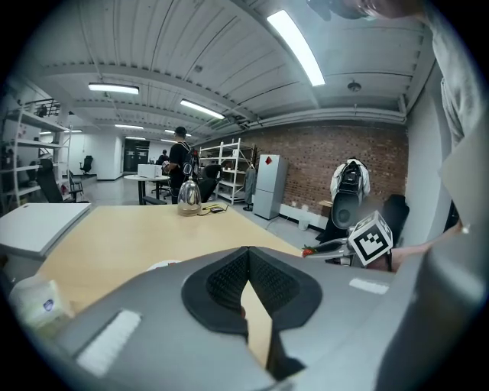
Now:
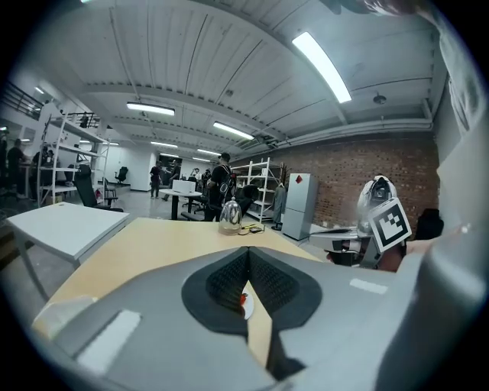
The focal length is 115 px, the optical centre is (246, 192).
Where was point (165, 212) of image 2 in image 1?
[132, 200]
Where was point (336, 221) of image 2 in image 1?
[304, 201]
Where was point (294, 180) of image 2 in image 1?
[264, 161]
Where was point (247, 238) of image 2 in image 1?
[207, 219]
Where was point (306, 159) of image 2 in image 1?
[277, 140]
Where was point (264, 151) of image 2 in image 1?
[236, 132]
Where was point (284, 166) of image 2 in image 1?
[255, 147]
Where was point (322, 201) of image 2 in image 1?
[291, 182]
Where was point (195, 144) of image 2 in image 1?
[162, 125]
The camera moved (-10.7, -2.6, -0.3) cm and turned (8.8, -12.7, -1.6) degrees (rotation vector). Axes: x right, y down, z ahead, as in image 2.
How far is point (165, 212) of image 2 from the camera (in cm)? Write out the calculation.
In image 1: (132, 200)
Lens distortion: too large to triangulate
Depth ~ 300.1 cm
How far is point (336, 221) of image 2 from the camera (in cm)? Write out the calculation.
In image 1: (304, 201)
Lens distortion: too large to triangulate
Depth ~ 214.7 cm
